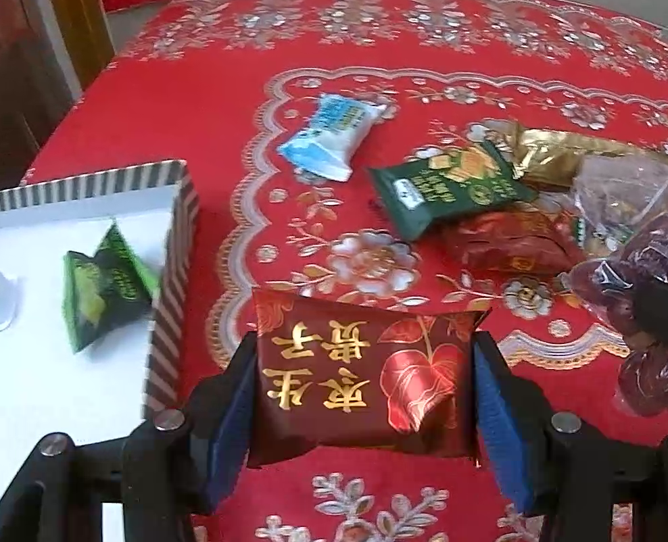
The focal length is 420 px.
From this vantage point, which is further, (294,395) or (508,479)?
(294,395)

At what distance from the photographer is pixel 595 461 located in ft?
0.200

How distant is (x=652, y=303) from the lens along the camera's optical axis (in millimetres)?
106

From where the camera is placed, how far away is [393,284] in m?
0.215

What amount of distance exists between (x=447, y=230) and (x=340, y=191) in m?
0.073

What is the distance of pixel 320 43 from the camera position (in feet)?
1.216

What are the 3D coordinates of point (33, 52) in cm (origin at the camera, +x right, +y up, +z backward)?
(-47.6, 32.0, -45.0)

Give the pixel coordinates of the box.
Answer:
(167, 223)

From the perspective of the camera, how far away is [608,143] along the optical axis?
0.735ft

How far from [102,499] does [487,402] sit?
0.091m

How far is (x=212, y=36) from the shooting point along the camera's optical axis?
1.308 ft

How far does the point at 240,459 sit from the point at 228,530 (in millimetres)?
96

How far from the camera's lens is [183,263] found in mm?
210

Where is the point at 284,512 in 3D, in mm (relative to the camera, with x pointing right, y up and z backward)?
(-22, -103, -155)

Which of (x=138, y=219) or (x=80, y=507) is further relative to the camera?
(x=138, y=219)

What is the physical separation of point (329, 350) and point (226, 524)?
4.40 inches

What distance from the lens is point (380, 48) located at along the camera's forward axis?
0.362 meters

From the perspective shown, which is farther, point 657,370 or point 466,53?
point 466,53

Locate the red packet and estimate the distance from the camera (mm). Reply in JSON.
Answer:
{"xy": [363, 378], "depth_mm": 101}
